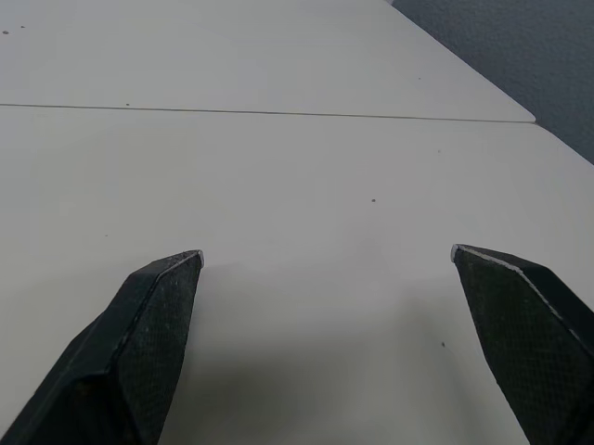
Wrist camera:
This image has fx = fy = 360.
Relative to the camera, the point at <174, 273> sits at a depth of 0.083 meters.
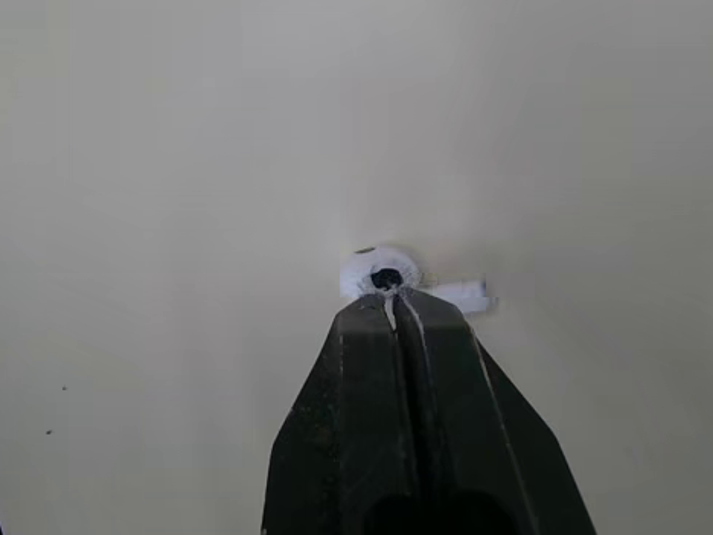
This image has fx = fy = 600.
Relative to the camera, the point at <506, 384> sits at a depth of 0.071 meters.
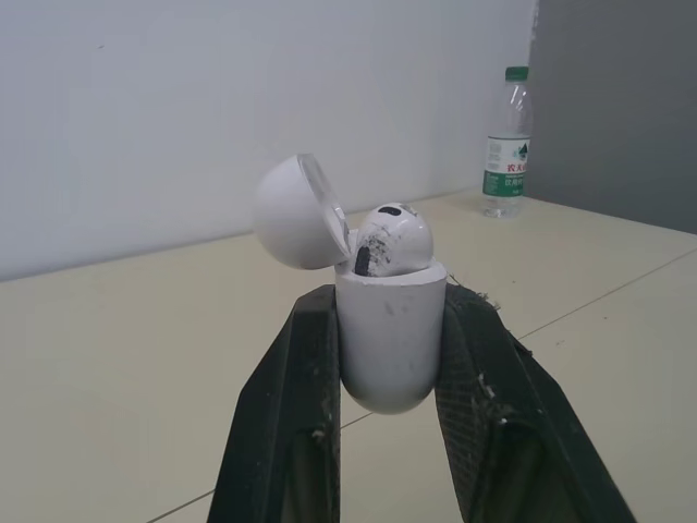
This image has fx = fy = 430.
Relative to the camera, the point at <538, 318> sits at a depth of 0.407 meters.
